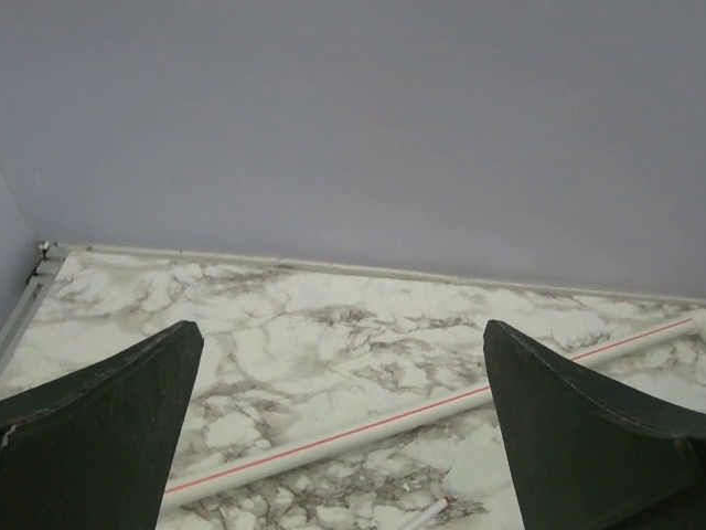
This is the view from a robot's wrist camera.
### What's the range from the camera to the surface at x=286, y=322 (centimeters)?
Around 63.8cm.

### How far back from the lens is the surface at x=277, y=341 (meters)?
That's 0.616m.

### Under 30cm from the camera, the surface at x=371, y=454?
No

